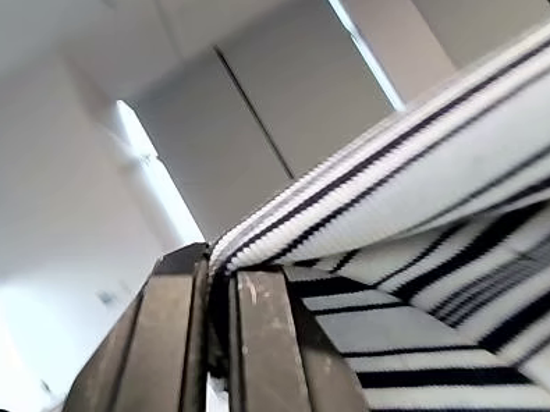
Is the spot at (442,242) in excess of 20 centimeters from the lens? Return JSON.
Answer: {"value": false}
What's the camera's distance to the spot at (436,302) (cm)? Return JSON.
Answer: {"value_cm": 9.1}
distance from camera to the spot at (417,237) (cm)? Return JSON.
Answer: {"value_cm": 8.8}
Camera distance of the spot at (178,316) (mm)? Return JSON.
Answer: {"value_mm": 65}
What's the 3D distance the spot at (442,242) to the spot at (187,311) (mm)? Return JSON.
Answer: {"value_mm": 52}
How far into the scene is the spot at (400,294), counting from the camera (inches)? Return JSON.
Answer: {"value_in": 3.6}
